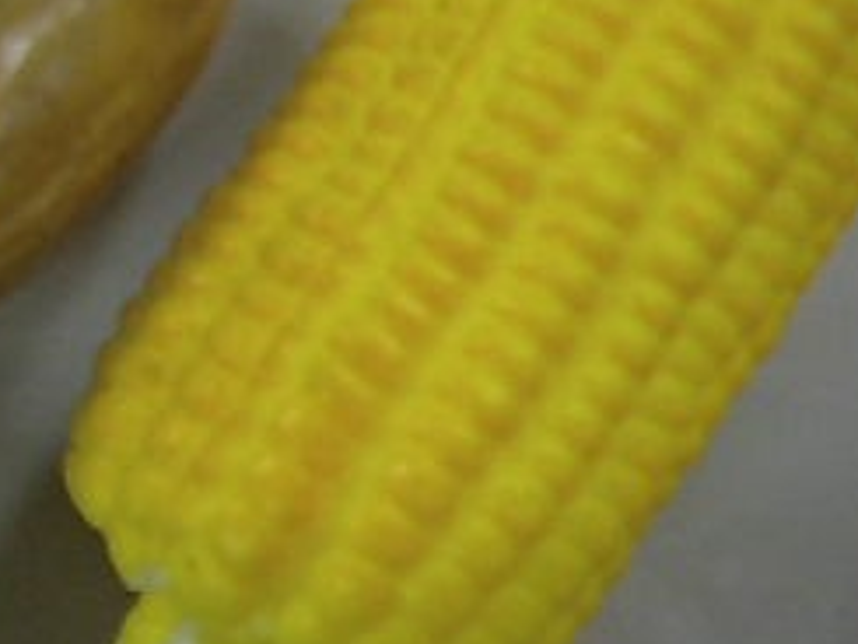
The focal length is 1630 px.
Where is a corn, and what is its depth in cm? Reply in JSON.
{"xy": [421, 369], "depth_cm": 13.5}
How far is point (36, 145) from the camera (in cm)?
14.0
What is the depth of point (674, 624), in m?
0.167
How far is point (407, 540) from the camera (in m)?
0.133
